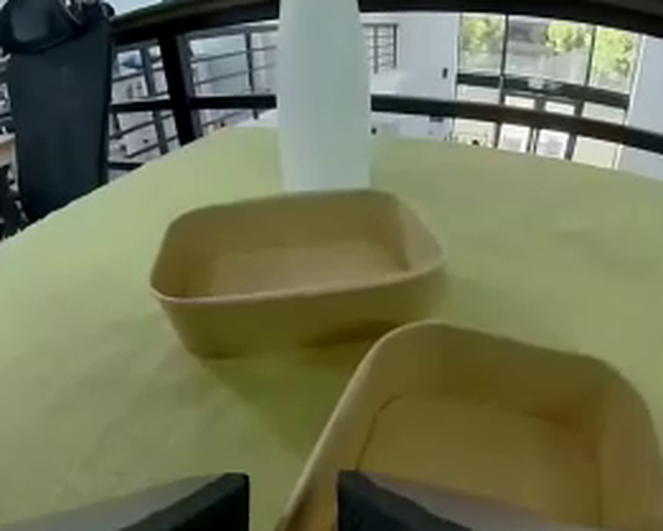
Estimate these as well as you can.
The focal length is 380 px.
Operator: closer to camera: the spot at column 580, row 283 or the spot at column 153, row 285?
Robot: The spot at column 153, row 285
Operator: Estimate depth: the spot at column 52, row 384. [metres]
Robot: 0.184 metres
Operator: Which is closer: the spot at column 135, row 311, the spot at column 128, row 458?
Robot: The spot at column 128, row 458
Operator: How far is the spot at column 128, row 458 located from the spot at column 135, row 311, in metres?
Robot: 0.115 metres
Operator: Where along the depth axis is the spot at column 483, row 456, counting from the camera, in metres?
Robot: 0.154 metres
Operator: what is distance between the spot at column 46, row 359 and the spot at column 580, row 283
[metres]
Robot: 0.366 metres
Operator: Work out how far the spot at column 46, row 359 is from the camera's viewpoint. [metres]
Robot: 0.200 metres
